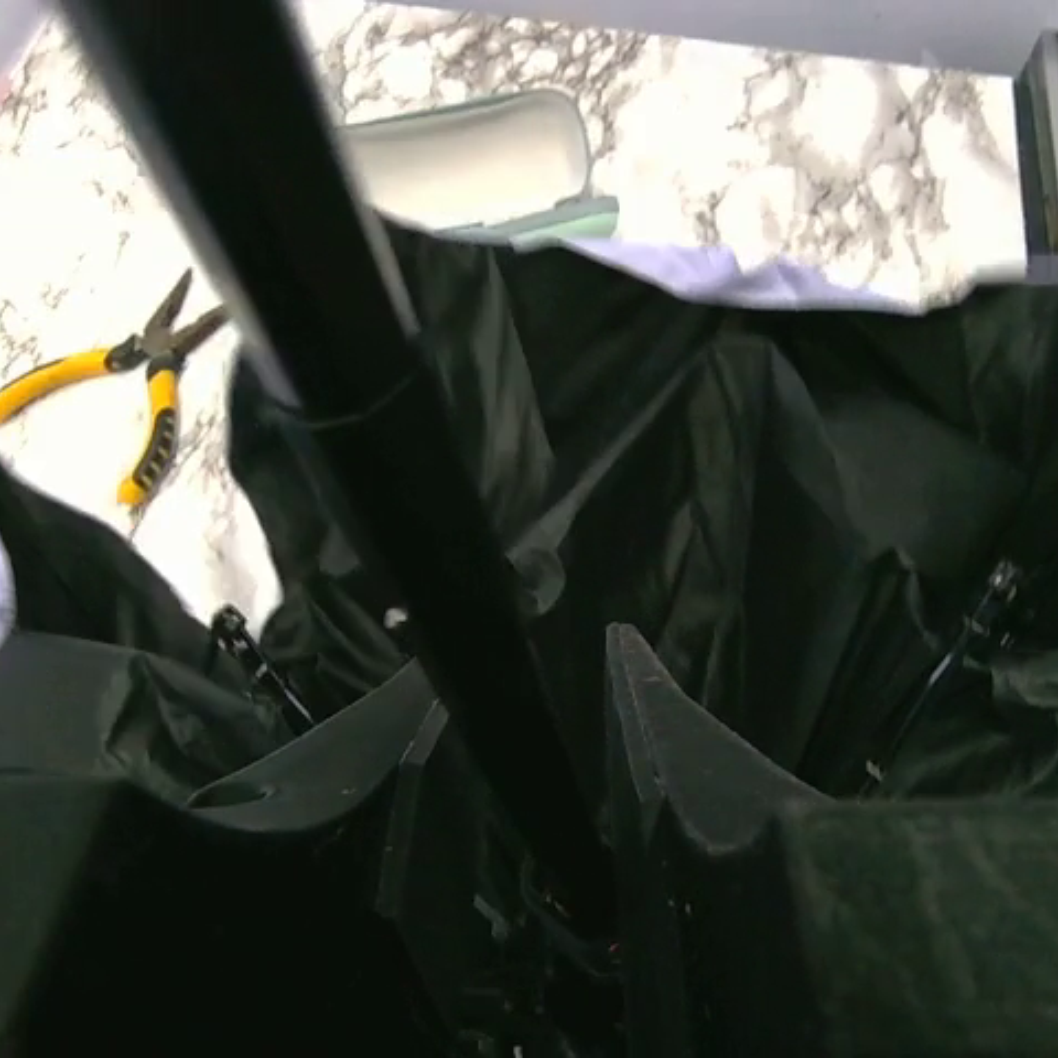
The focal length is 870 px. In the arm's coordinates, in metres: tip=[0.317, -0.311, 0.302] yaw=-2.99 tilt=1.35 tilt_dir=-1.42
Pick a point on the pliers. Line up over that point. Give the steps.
Pliers: pixel (162, 351)
Going straight down, the gripper lands at: (575, 856)
Offset right in the image ≈ -0.242 m
Offset up in the image ≈ 0.276 m
Image right, in the arm's axes = (cos(yaw), sin(yaw)) = (cos(-2.99), sin(-2.99)) = (-0.989, -0.151)
Image up, in the arm's axes = (-sin(yaw), cos(yaw)) = (0.151, -0.989)
Move = offset right * image right + offset up * image up = -0.242 * (-0.989, -0.151) + 0.276 * (0.151, -0.989) = (0.281, -0.236) m
New position = tip + move = (0.317, -0.311) + (0.281, -0.236) = (0.598, -0.547) m
Length of the move = sqrt(0.281^2 + (-0.236)^2) = 0.367 m
Lined up before moving (within 0.02 m)? 0.367 >= 0.02, so no
